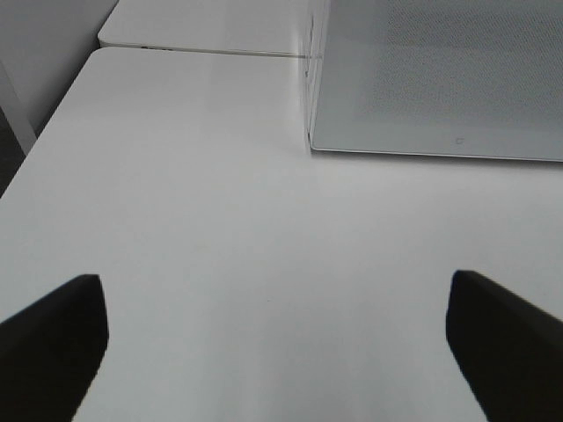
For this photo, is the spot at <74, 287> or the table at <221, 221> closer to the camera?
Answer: spot at <74, 287>
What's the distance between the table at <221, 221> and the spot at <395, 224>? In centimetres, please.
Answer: 18.5
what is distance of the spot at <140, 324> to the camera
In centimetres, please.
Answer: 38.1
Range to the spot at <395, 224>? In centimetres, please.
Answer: 46.1
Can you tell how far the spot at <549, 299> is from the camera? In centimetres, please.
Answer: 40.5
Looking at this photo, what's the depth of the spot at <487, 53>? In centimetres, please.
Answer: 41.1
